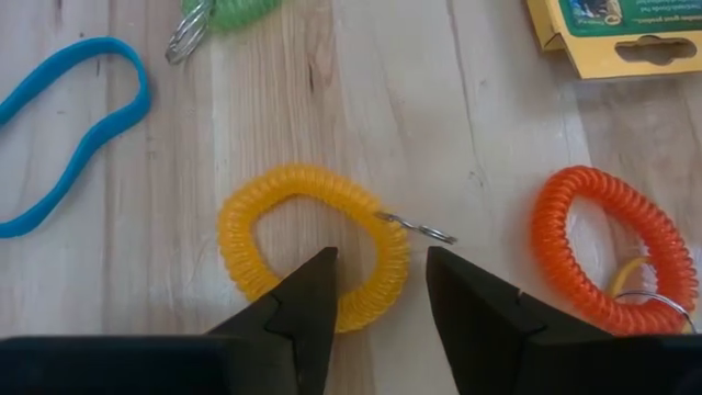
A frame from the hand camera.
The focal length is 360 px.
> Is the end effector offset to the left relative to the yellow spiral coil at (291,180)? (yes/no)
no
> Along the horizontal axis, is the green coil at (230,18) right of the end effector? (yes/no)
no
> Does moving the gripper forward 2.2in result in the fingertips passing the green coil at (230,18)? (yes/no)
yes
